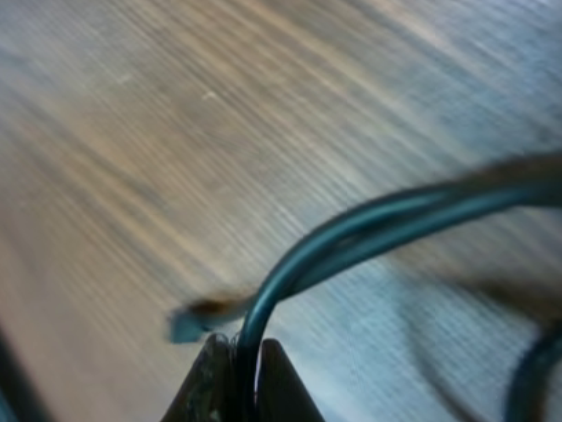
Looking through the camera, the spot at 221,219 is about 15 cm away.
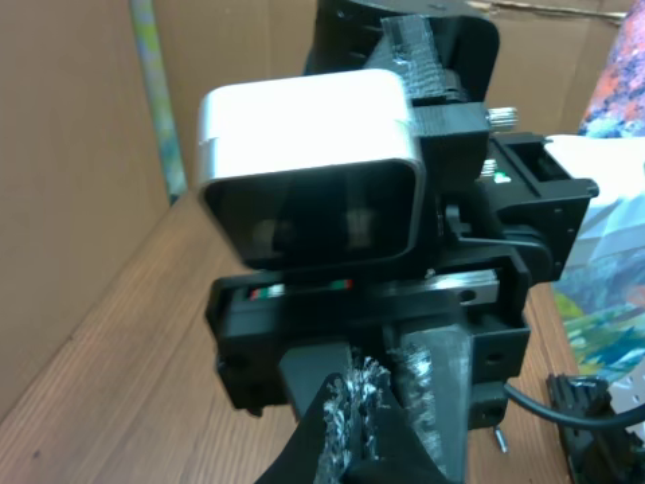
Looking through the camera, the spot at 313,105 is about 9 cm away.
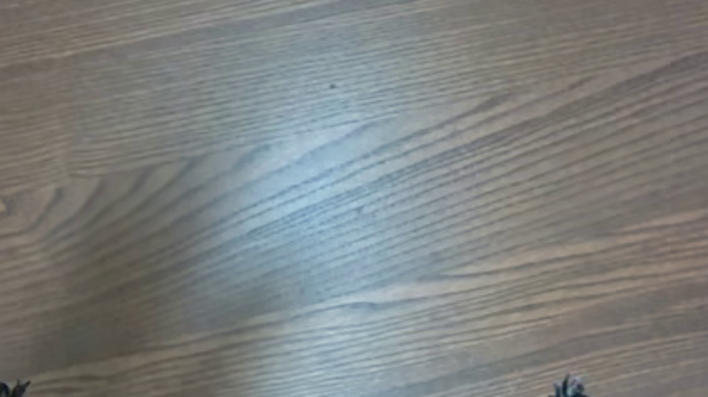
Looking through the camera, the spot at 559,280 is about 43 cm away.
